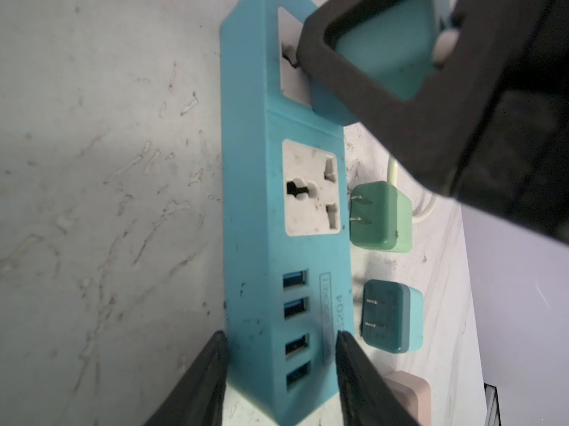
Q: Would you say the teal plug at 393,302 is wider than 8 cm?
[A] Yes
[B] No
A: [B]
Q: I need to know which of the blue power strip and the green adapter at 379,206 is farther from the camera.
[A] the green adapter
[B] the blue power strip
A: [A]
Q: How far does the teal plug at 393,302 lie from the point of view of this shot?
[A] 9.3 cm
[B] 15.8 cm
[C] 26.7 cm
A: [B]
